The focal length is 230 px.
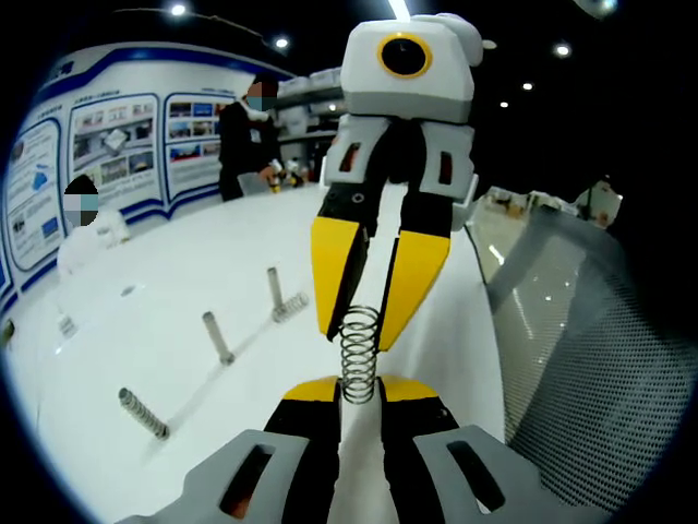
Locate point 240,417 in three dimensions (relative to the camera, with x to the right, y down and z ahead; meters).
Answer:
(-0.092, 0.121, 0.142)

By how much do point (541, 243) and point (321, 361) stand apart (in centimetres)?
31.8

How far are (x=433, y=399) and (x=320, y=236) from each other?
0.08 metres

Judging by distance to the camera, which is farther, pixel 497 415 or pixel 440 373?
pixel 440 373

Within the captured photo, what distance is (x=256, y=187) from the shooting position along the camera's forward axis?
4.233 feet

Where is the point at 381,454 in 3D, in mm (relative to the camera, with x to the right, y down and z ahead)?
(19, 131, 123)

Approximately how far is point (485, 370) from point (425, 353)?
0.215ft

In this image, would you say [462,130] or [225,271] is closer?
[462,130]

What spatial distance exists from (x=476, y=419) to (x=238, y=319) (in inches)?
10.82

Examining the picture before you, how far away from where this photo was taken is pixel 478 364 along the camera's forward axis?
0.627 feet

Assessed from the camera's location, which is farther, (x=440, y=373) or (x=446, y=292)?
(x=446, y=292)

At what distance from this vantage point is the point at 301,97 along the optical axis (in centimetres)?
211.7

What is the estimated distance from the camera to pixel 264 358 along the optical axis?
20.4 centimetres

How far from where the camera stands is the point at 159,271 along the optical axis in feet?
1.21

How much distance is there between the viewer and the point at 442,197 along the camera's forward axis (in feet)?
0.30

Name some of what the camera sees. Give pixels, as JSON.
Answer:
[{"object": "short spring", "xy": [359, 349]}]

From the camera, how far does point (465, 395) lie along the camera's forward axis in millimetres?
162

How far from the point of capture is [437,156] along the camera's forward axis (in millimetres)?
102
